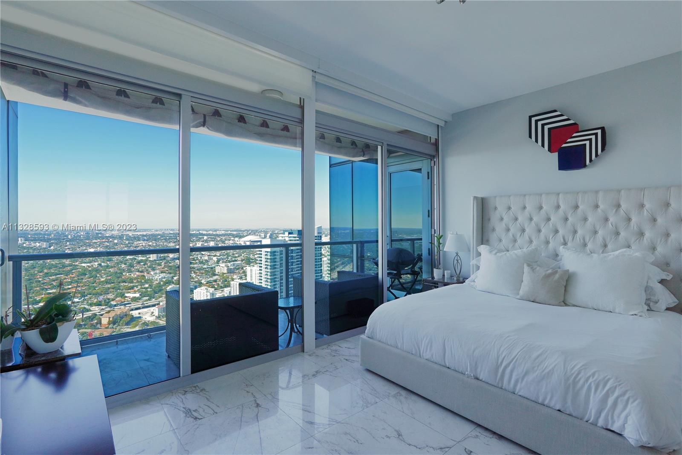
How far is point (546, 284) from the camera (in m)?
2.872
